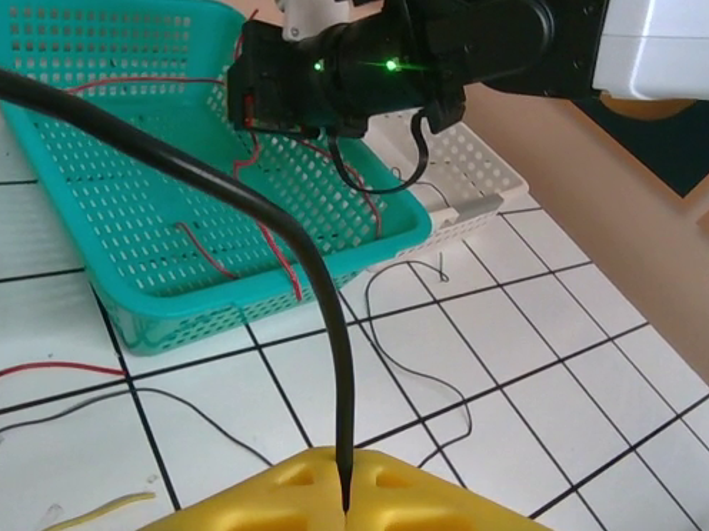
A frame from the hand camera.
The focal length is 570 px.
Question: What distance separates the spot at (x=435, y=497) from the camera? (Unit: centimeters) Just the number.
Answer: 7

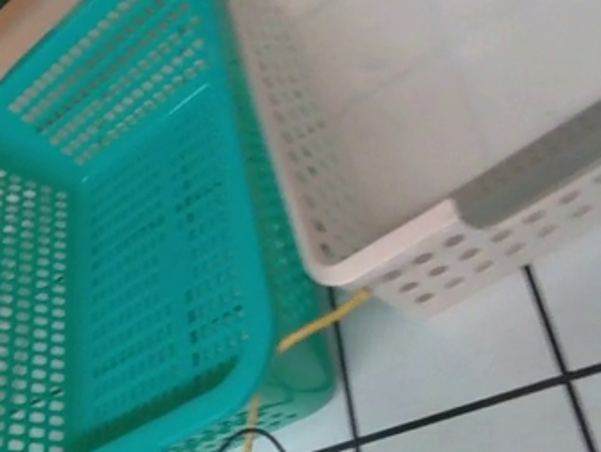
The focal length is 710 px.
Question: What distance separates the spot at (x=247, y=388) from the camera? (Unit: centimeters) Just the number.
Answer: 26

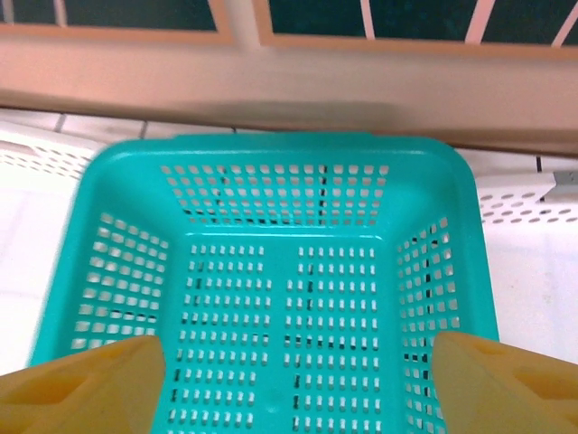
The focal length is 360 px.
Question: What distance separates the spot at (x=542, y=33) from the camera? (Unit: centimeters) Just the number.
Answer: 24

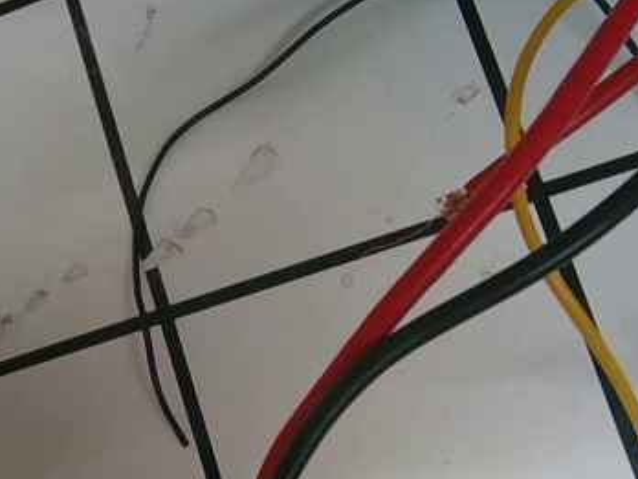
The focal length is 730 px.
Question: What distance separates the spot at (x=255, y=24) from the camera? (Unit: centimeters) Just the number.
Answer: 20

